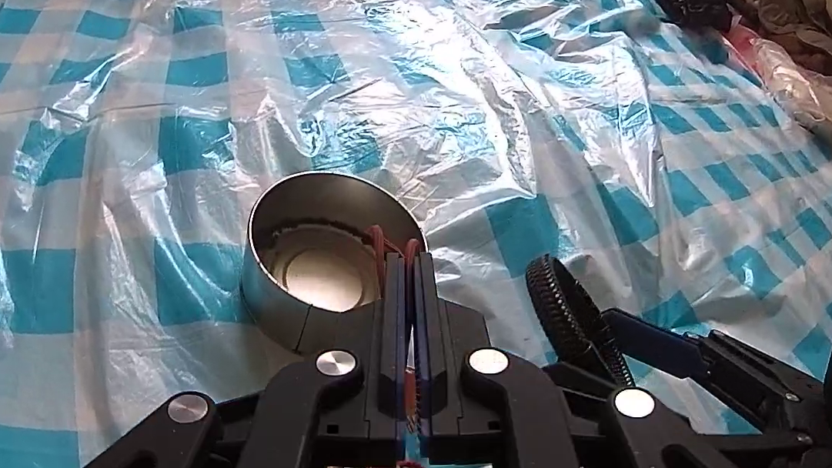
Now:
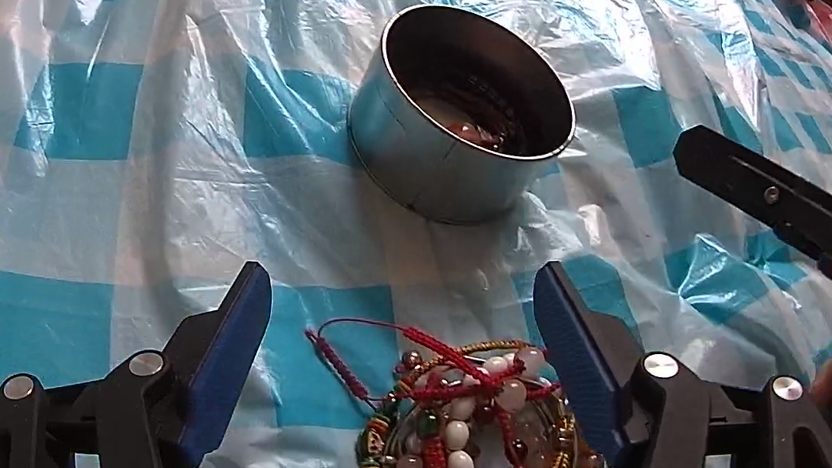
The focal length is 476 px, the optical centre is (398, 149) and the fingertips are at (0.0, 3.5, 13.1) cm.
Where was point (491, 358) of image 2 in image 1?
out of view
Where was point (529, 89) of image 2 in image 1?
[392, 233]
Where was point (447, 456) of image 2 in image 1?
out of view
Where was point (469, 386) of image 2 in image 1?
out of view
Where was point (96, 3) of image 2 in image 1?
[31, 189]
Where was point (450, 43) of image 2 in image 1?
[319, 203]
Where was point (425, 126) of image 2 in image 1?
[286, 297]
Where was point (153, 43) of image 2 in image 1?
[80, 229]
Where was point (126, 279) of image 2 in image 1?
[86, 426]
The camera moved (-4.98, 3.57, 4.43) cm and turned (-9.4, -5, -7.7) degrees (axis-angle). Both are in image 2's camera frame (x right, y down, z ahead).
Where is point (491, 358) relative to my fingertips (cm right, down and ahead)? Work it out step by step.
Match in image 1: out of view, so can't triangulate
Depth by eye ≈ 15.0 cm
Right of the camera ≈ 3.2 cm
Down from the camera ≈ 7.2 cm
From the fingertips = (right, down, depth) - fingertips = (3.2, 7.2, 15.0) - (0.0, 3.5, 13.1) = (3.2, 3.7, 1.9) cm
If I closed now, would that point be between the fingertips? no
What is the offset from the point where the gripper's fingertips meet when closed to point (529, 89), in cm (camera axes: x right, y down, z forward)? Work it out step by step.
Match in image 1: (392, 233)
Lens distortion: small
Without the rotation = (392, 233) rotated by (9.4, 5, 7.7) degrees = (427, 156)
Disparity in x = 427 - 529 = -102 px
Pixels from centre = 427 - 398 = 29 px
Depth = (focal length · move right - pixels from centre · move ahead) / disparity = (476 · (-4.98) - 29 · 4.43) / (-102) = (-2370.48 - 128.47) / (-102) = -2498.95 / (-102) = 24.5 cm
Right of the camera ≈ 6.9 cm
Down from the camera ≈ -3.2 cm
From the fingertips = (right, down, depth) - fingertips = (6.9, -3.2, 24.5) - (0.0, 3.5, 13.1) = (6.9, -6.7, 11.4) cm
If I closed now, would that point be between the fingertips? no
